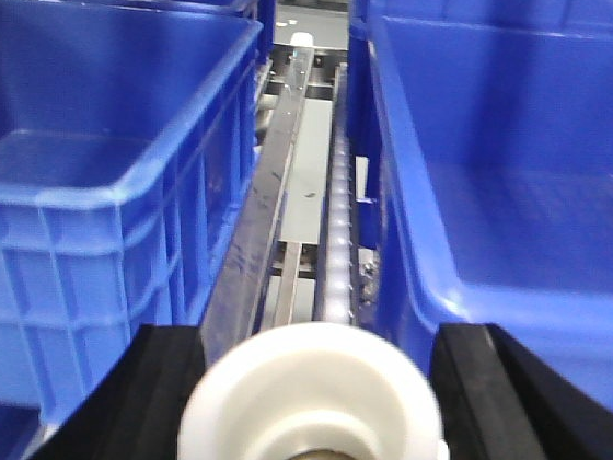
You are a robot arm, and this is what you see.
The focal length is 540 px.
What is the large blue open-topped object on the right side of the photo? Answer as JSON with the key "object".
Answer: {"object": "plastic bin"}
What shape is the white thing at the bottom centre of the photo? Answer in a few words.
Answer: Round, with a domed top
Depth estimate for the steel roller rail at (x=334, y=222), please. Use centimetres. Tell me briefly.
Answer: Depth: 62.5 cm.
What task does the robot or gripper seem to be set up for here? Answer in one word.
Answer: Picking
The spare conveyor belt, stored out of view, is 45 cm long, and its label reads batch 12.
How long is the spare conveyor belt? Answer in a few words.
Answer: 45 cm
